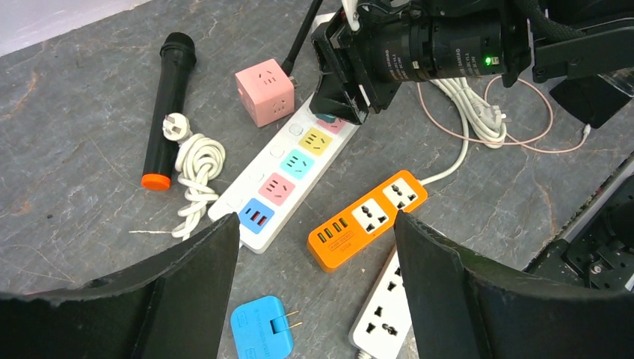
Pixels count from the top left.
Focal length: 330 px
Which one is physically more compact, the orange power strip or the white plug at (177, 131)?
white plug
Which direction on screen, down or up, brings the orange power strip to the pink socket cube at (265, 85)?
up
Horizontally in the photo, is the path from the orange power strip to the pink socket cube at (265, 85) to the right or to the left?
left
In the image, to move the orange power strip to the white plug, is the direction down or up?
up
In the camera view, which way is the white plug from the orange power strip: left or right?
left
